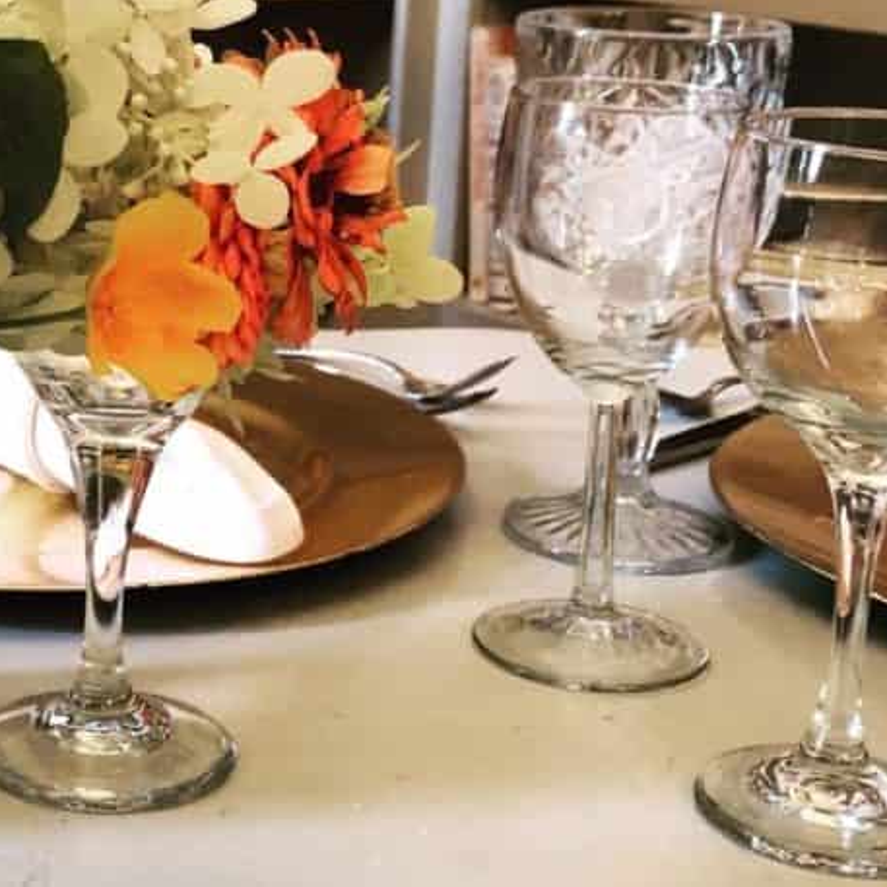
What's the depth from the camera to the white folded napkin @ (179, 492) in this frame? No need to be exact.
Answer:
1.15 metres
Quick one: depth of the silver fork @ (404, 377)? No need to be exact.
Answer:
1.43 metres
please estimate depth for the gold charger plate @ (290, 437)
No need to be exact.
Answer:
1.30 metres
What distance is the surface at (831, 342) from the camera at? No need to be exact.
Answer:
1.00 metres
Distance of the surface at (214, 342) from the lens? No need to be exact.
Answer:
0.86 metres
